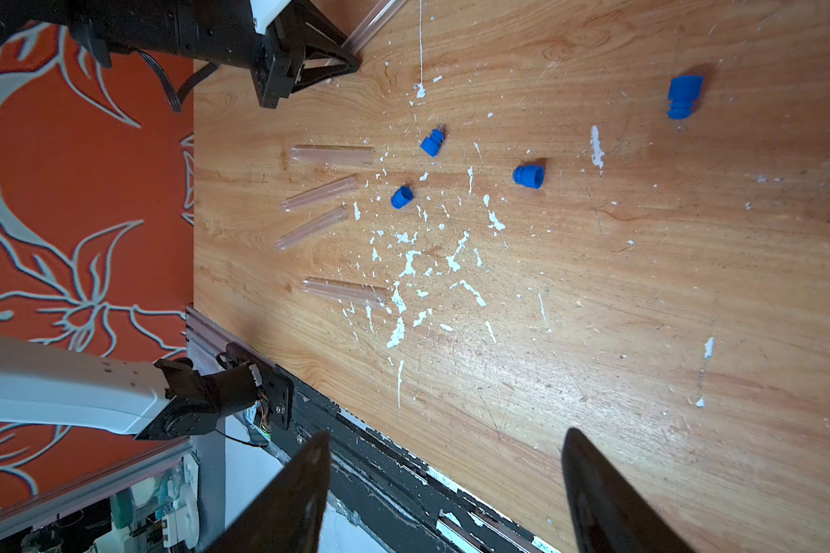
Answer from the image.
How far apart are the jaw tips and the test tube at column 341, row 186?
The distance separating the test tube at column 341, row 186 from the fingertips is 33.5 cm.
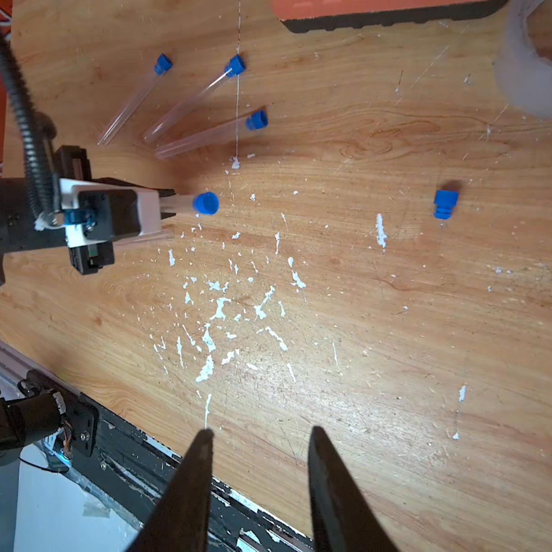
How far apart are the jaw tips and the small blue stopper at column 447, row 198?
The distance separating the small blue stopper at column 447, row 198 from the fingertips is 23.2 cm.
